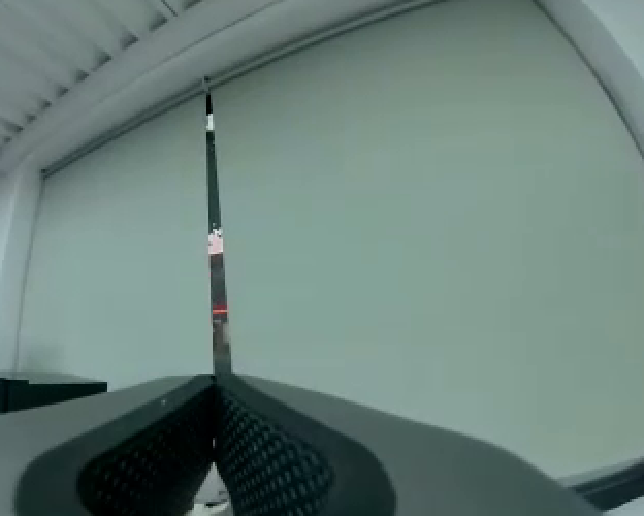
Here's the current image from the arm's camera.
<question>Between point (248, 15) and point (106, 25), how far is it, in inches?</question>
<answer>33.4 inches</answer>
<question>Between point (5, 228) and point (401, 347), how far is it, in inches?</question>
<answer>102.9 inches</answer>
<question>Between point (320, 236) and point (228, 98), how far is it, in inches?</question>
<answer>35.1 inches</answer>
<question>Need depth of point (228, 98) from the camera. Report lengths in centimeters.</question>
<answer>139.8 centimeters</answer>
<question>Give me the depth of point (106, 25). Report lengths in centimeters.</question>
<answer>113.0 centimeters</answer>
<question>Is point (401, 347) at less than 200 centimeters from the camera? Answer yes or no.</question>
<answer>Yes</answer>
